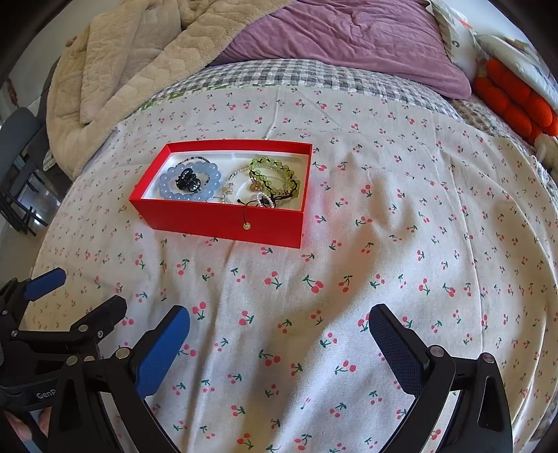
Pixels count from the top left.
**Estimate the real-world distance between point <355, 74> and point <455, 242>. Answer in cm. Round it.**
40 centimetres

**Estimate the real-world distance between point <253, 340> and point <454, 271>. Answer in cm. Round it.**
22 centimetres

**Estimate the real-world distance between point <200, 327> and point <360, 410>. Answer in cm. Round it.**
16 centimetres

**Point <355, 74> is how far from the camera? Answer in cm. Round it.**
34 centimetres

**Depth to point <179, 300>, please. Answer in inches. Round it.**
7 inches

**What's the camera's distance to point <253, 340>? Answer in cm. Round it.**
17 centimetres

